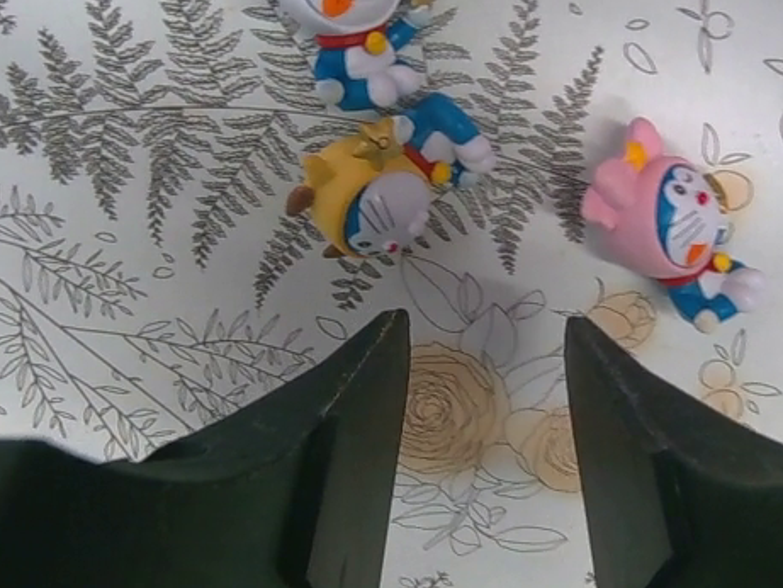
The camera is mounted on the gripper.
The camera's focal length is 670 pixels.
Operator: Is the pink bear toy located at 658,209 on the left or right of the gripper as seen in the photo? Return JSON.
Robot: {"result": "right"}
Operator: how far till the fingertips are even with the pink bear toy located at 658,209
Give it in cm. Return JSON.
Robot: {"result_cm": 1.8}
